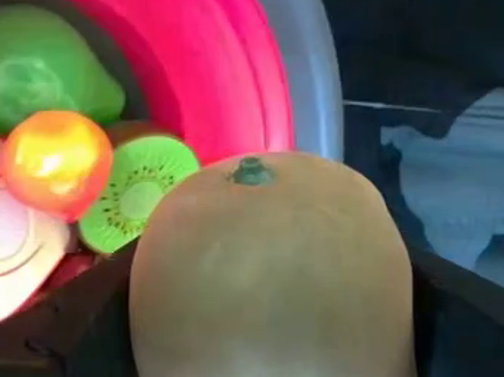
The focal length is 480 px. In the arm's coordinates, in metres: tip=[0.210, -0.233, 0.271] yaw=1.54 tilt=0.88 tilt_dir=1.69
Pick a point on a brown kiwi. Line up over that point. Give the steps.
Brown kiwi: at (272, 302)
Where the gripper would land: (96, 210)
Gap right in the picture ≈ -0.027 m (measured parallel to the ground, though from here the point appears right of the landing spot)
Gap up in the picture ≈ 0.009 m (measured parallel to the ground, though from here the point appears below the landing spot)
Picture right, in the arm's axes = (cos(yaw), sin(yaw)) = (cos(1.54), sin(1.54)) = (0.031, 1.000)
Picture up, in the arm's axes = (-sin(yaw), cos(yaw)) = (-1.000, 0.031)
Move = gap right × picture right + gap up × picture up = -0.027 × (0.031, 1.000) + 0.009 × (-1.000, 0.031) = (-0.010, -0.027) m
New position = tip + move = (0.210, -0.233) + (-0.010, -0.027) = (0.200, -0.260) m
Distance to move = √((-0.010)² + (-0.027)²) = 0.029 m
Lined up to begin with (within 0.02 m)? 0.029 ≥ 0.02, so no
